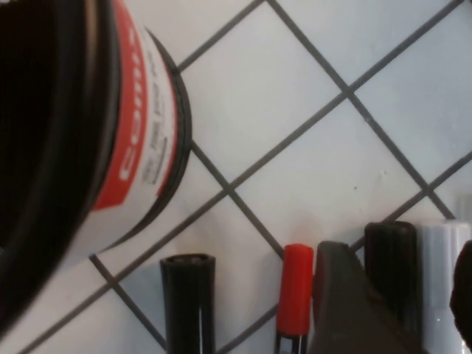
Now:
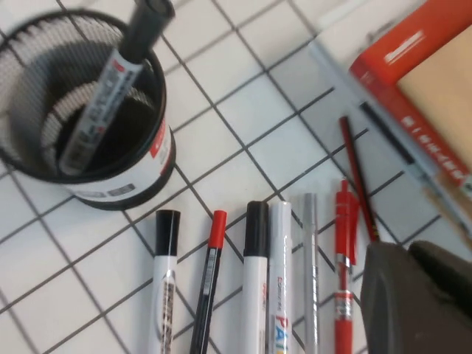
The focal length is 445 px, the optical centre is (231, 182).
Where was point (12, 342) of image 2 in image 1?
out of view
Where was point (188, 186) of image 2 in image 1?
[225, 191]
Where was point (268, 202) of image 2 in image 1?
[410, 216]
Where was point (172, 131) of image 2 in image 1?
[177, 66]
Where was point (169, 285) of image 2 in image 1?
out of view
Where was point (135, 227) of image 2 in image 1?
[120, 290]
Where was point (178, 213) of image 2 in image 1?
[210, 261]
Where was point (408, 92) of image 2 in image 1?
out of view
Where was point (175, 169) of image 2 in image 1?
[193, 154]
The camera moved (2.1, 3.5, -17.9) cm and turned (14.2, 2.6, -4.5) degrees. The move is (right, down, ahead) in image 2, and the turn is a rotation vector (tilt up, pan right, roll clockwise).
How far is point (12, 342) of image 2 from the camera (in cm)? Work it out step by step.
Match in image 1: out of view, so can't triangulate
Depth ≈ 29.2 cm
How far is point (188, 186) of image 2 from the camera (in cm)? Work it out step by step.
Match in image 1: (225, 191)
Lens distortion: small
Without the rotation = (225, 191) rotated by (-14.2, -2.6, 4.5) degrees = (199, 303)
Disparity in y = 303 − 186 = 117 px
Pixels from centre = 303 − 182 = 121 px
Depth = (focal length × move down − pixels from centre × move ahead) / disparity = (445 × 3.5 − 121 × (-17.9)) / 117 = (1557.5 − (-2165.9)) / 117 = 3723.4 / 117 = 31.8 cm
